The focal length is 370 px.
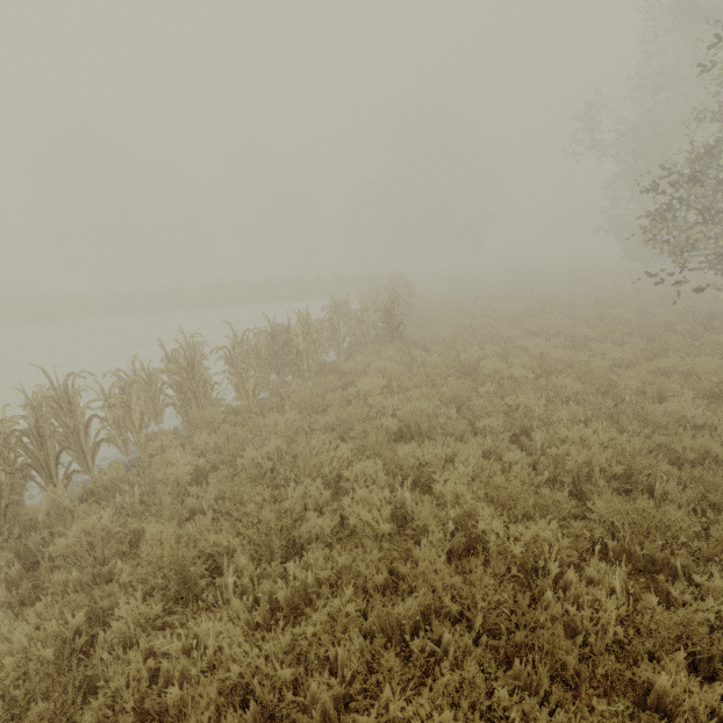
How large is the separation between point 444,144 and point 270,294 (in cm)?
2658

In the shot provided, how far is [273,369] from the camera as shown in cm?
1014

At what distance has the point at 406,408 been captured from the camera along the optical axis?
648 centimetres

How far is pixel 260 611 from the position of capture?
11.1 ft

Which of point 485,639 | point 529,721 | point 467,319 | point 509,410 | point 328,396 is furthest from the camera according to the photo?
point 467,319

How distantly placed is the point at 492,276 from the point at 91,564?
3148 centimetres

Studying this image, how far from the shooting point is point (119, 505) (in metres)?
5.37

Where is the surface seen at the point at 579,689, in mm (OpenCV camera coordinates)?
(1680, 2527, 2897)

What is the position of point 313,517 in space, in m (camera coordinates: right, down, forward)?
(-0.57, 1.84, 4.41)

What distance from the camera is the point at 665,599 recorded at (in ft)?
11.5

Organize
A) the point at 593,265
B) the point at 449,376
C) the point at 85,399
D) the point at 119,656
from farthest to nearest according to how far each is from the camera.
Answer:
the point at 593,265 → the point at 85,399 → the point at 449,376 → the point at 119,656

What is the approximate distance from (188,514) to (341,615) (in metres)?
2.58

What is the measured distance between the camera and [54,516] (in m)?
4.68

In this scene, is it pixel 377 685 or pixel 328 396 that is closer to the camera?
pixel 377 685

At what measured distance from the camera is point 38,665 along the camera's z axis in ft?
9.00

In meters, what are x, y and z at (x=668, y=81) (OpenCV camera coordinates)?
(14.10, -12.85, 17.05)

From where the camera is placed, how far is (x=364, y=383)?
7953 millimetres

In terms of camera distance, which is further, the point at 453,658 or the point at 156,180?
the point at 156,180

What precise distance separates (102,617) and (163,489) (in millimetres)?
1865

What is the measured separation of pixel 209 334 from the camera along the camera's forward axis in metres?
20.4

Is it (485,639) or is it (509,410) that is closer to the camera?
(485,639)
